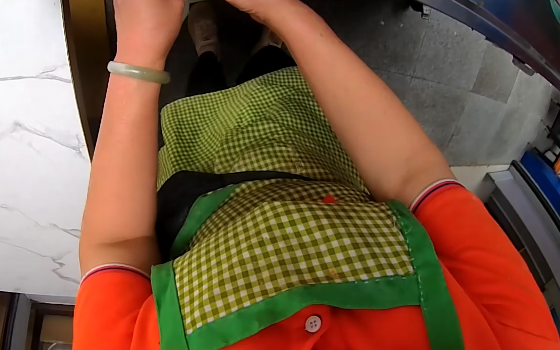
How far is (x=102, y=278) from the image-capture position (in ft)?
0.79

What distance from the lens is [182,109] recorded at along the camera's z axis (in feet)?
1.98

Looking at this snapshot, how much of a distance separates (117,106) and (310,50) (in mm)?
202

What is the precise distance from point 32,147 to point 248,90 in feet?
1.43

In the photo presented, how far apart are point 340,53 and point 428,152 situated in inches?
5.27

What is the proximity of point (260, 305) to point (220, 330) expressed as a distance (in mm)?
31

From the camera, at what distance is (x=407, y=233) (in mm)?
216

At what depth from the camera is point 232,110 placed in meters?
0.59

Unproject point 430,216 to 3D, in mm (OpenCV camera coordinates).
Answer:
(138, 35, 245)

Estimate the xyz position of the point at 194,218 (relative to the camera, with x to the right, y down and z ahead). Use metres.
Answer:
(-0.105, 0.054, 0.360)

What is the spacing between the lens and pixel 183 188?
0.38 m

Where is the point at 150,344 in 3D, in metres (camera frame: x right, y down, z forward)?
(-0.093, 0.131, 0.187)

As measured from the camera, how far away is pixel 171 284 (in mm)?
222

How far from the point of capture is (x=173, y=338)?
18.0 cm

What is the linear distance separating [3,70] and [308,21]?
0.43 metres

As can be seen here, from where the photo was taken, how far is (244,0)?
0.876 ft

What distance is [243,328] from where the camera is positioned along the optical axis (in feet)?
0.57
